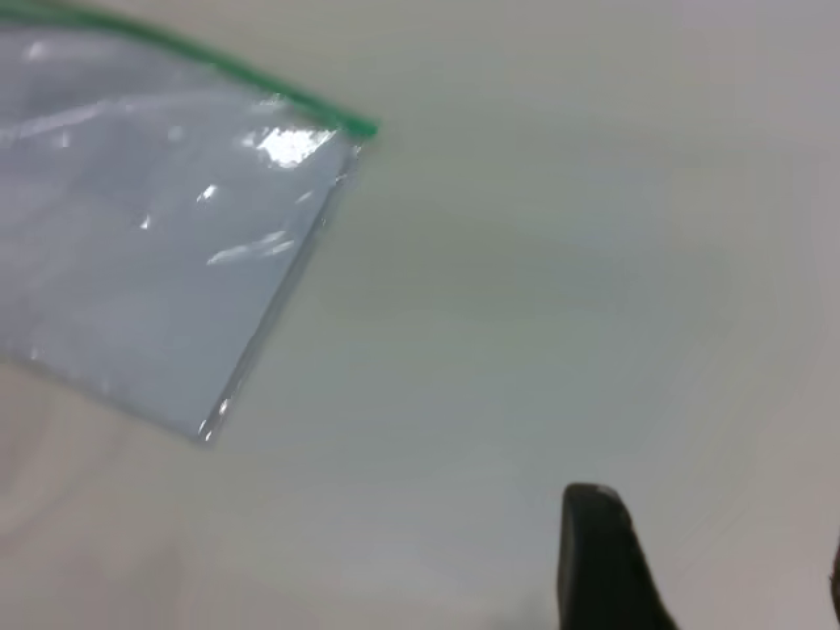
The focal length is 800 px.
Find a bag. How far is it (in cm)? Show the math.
Location: (145, 263)
Endpoints: (49, 373), (198, 44)
Size in the image = √((198 − 49)² + (373 − 44)²) = 361 px
Physical size ≈ 23.1 cm
Depth = focal length × physical size ÷ size in the image = 800 × 23.1 ÷ 361 = 51.2 cm
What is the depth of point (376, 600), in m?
0.398
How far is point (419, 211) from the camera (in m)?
0.477
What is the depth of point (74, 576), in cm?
40.7
